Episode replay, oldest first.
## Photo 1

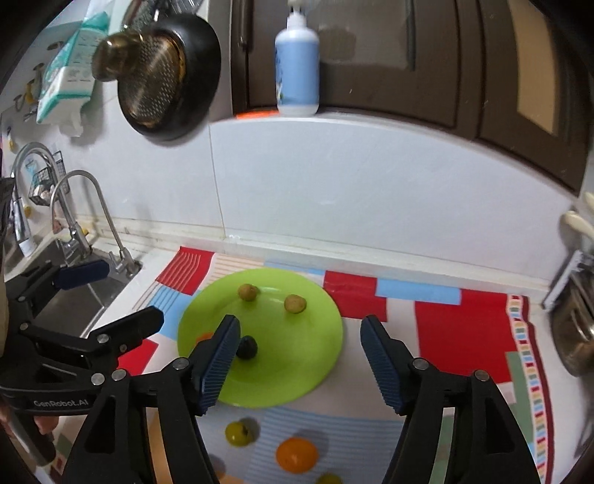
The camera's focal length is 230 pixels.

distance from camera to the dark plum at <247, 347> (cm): 25
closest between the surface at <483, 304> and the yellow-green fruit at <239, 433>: yellow-green fruit at <239, 433>
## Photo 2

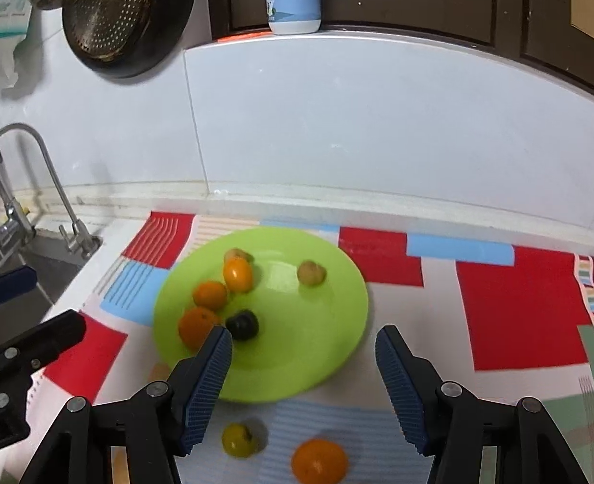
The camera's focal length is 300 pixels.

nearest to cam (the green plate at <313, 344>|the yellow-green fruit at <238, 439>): yellow-green fruit
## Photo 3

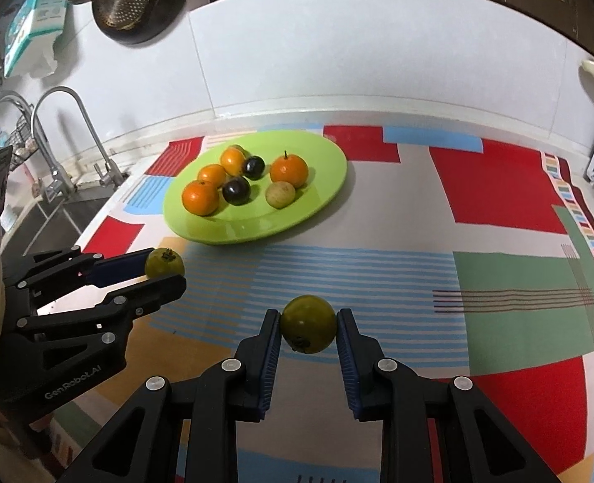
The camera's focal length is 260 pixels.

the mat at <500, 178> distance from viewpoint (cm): 25
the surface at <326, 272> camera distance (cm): 20
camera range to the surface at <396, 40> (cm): 24
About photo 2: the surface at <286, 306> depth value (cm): 29
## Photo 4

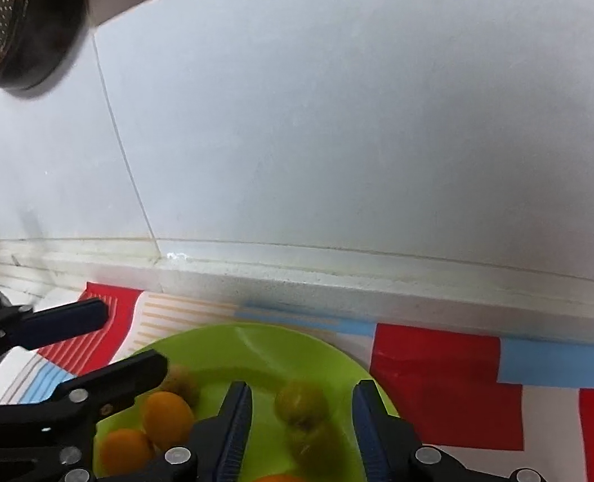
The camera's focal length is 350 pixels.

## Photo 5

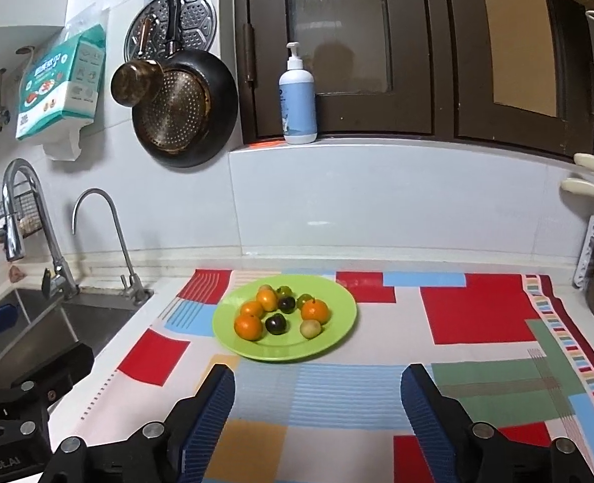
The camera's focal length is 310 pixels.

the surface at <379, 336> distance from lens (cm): 40
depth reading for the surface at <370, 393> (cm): 31
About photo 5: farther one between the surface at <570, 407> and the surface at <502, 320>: surface at <502, 320>
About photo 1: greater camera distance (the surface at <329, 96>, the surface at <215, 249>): surface at <215, 249>
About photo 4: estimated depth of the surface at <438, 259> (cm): 20
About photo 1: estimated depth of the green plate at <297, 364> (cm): 25
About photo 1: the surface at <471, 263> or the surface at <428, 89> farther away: surface at <471, 263>
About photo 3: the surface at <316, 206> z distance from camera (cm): 22
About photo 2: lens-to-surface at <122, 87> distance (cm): 31
